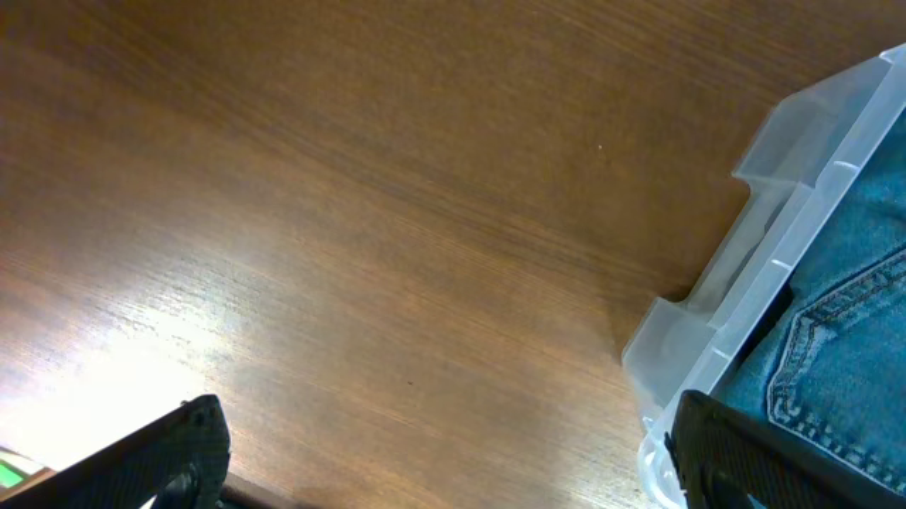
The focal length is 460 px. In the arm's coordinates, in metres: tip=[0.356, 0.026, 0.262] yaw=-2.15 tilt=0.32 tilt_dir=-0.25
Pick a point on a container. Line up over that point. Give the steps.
Container: at (826, 127)
Where the gripper would land: (490, 246)
Offset right in the picture ≈ 0.175 m
Offset up in the picture ≈ 0.078 m
Picture right, in the arm's axes = (cos(yaw), sin(yaw)) = (cos(-2.15), sin(-2.15)) = (-0.547, -0.837)
Picture up, in the arm's axes = (-sin(yaw), cos(yaw)) = (0.837, -0.547)
Move = offset right × picture right + offset up × picture up = 0.175 × (-0.547, -0.837) + 0.078 × (0.837, -0.547) = (-0.030, -0.189) m
Goal = tip + move = (0.356, 0.026) + (-0.030, -0.189) = (0.326, -0.163) m
Length of the move = √((-0.030)² + (-0.189)²) = 0.191 m
Lined up before the move (within 0.02 m)? 0.191 ≥ 0.02, so no
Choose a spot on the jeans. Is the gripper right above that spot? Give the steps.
Jeans: at (816, 382)
Where the gripper would land: (490, 246)
Offset right in the picture ≈ 0.173 m
Offset up in the picture ≈ -0.051 m
Picture right, in the arm's axes = (cos(yaw), sin(yaw)) = (cos(-2.15), sin(-2.15)) = (-0.547, -0.837)
Picture up, in the arm's axes = (-sin(yaw), cos(yaw)) = (0.837, -0.547)
Move = offset right × picture right + offset up × picture up = 0.173 × (-0.547, -0.837) + (-0.051) × (0.837, -0.547) = (-0.137, -0.117) m
Goal = tip + move = (0.356, 0.026) + (-0.137, -0.117) = (0.219, -0.091) m
Length of the move = √((-0.137)² + (-0.117)²) = 0.180 m
Lined up (within 0.02 m)? 0.180 ≥ 0.02, so no
